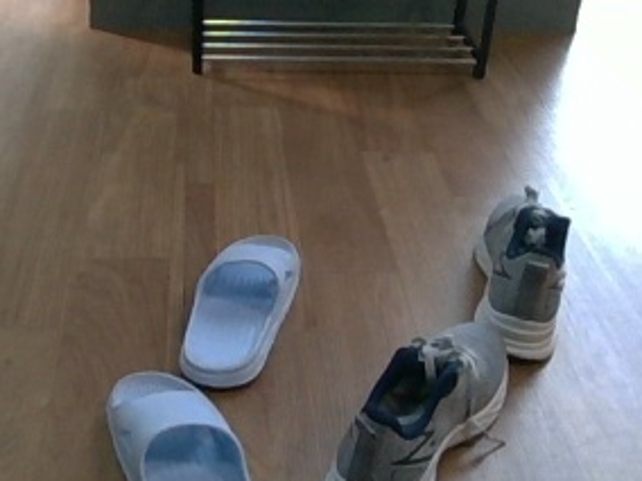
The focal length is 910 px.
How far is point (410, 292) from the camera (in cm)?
98.2
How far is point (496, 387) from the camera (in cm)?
81.2
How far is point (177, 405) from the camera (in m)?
0.782
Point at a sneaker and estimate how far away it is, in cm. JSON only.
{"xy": [518, 256], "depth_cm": 88.4}
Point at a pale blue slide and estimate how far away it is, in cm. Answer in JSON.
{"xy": [181, 459], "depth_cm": 74.9}
